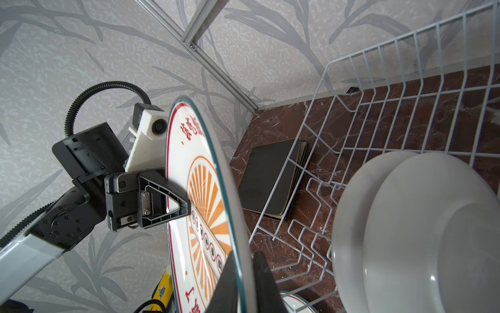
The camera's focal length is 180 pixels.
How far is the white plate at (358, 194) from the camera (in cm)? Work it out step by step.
Physical size ≈ 14.7 cm
Opposite edges: (340, 298), (385, 153)
Size in pixels = √((385 - 340)² + (298 - 153)²) = 152 px
Depth = focal length × physical size / size in pixels = 180 × 14.7 / 152 = 17.4 cm
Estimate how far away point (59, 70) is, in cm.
51.9
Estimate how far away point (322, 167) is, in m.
0.430
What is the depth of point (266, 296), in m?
0.063
